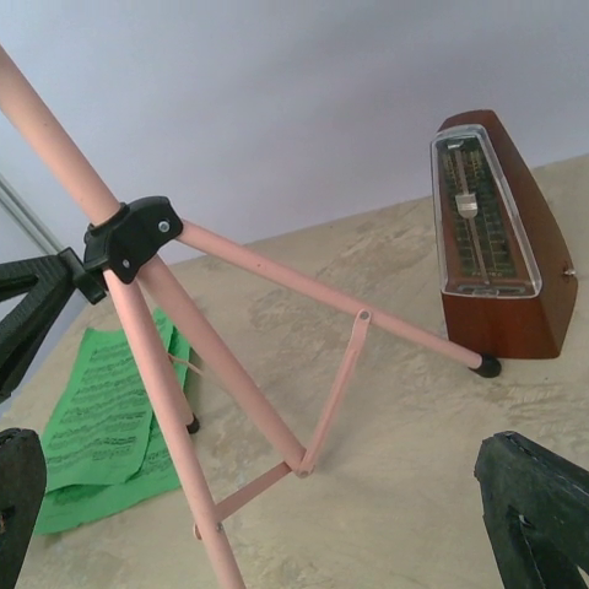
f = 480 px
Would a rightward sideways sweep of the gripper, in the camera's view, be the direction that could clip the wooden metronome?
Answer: yes
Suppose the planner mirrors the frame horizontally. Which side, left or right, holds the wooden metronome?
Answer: left
